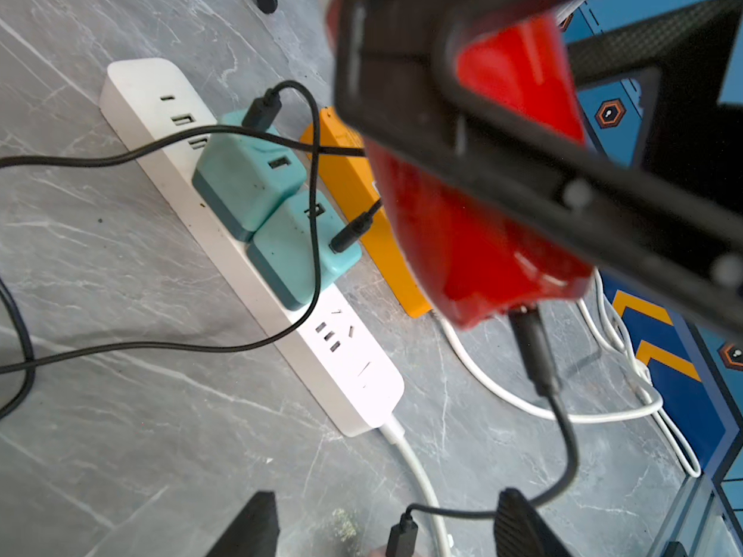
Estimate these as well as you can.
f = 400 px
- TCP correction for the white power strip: Left 0.122 m, up 0.073 m.
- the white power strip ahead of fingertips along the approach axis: 0.159 m.
